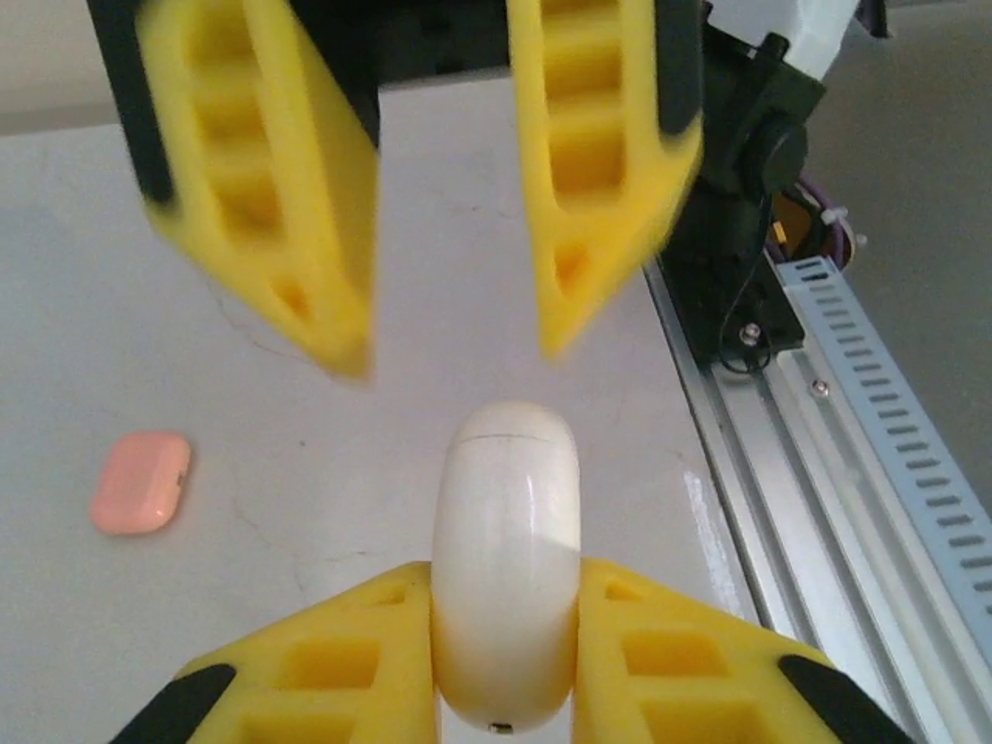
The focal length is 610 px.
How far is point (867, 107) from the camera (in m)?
0.519
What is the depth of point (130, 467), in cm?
33.6
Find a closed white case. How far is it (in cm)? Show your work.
Position in the image: (504, 543)
Edge pixels: (431, 567), (580, 567)
Size in pixels = 580 - 431 = 149 px
True size ~ 1.9 cm
Distance = focal length * true size / size in pixels = 610 * 1.9 / 149 = 7.8 cm
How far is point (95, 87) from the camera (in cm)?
59.8
